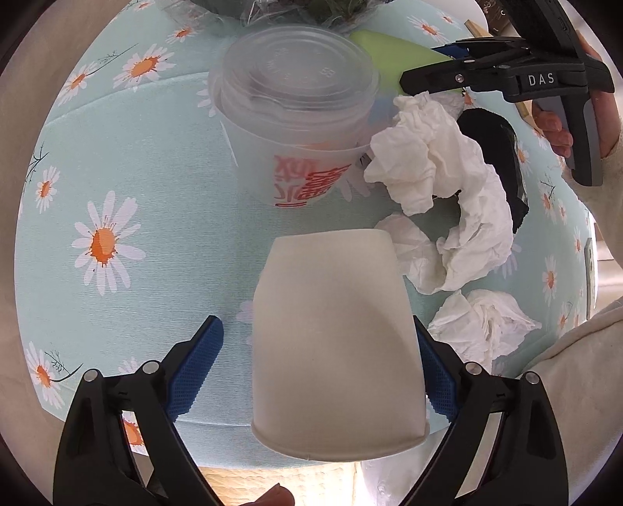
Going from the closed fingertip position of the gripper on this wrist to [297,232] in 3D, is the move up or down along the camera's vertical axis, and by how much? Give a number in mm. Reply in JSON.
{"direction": "up", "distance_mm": 46}

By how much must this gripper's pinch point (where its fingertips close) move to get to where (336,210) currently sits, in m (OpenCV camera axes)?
(0.015, -0.059, 0.004)

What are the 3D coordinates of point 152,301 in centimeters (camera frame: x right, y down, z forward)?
(-8.9, 2.7, 11.2)

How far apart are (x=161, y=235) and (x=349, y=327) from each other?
0.111m

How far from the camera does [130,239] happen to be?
11.2cm

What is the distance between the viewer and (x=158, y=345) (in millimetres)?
110

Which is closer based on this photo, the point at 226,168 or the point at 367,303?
the point at 367,303

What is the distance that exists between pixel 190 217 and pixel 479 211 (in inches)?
5.80

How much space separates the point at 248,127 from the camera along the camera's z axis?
0.066 metres

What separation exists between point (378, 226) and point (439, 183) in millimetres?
54

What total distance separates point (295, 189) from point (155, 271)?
8.9 cm

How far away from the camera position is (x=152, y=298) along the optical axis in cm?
11.2

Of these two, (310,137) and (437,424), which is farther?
(437,424)

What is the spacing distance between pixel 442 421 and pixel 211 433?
0.568 ft

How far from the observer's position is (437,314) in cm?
11.8

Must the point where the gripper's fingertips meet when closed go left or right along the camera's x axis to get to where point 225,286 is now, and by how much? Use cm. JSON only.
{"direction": "left", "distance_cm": 4.5}

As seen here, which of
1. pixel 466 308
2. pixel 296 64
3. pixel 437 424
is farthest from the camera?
pixel 437 424

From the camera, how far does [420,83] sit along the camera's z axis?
0.367 feet

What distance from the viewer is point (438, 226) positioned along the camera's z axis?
0.480ft

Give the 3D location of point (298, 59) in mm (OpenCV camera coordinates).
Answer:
(-4, -69, 65)

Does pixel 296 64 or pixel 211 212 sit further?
pixel 211 212

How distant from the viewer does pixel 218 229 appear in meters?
0.123

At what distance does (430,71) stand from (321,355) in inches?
6.35

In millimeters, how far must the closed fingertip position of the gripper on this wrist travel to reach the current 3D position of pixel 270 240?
47

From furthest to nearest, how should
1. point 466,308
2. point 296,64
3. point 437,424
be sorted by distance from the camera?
point 437,424 > point 466,308 > point 296,64

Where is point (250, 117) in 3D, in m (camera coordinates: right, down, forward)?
(-0.019, -0.042, 0.064)

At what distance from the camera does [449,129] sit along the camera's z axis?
6.7 cm
